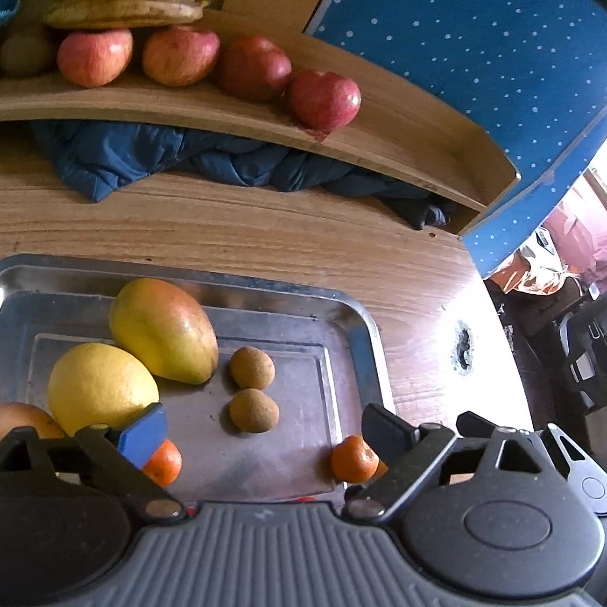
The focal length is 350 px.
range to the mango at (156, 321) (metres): 0.17
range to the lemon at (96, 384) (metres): 0.15
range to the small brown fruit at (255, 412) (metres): 0.20
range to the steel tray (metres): 0.19
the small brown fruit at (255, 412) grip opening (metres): 0.03
